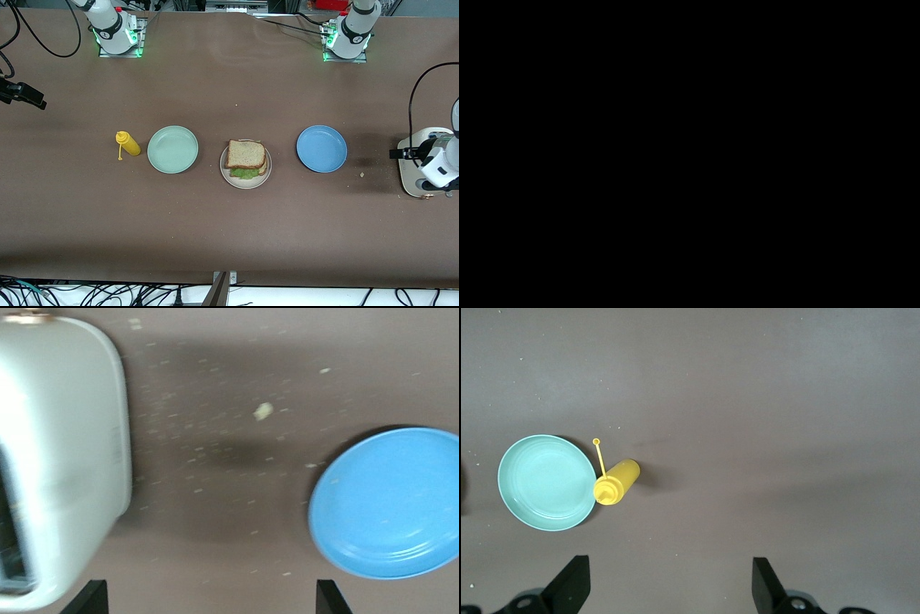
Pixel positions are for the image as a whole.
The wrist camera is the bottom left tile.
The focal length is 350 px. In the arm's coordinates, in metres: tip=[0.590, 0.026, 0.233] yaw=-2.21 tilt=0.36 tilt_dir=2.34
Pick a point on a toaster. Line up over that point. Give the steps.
Toaster: at (32, 459)
Spot straight below the gripper: (238, 415)
Error right in the image: about -0.129 m
Error up in the image: about 0.025 m (as if seen from straight overhead; perspective puts the point's pixel below the landing spot)
Image right, in the arm's axes = (cos(yaw), sin(yaw)) = (cos(-2.21), sin(-2.21)) = (-0.597, -0.803)
Image up, in the arm's axes = (-sin(yaw), cos(yaw)) = (0.803, -0.597)
Move = error right * image right + error up * image up = -0.129 * (-0.597, -0.803) + 0.025 * (0.803, -0.597) = (0.097, 0.089) m
Goal = tip + move = (0.590, 0.026) + (0.097, 0.089) = (0.687, 0.115) m
Length of the move = sqrt(0.097^2 + 0.089^2) = 0.132 m
Lined up before moving (within 0.02 m)? 0.132 >= 0.02, so no
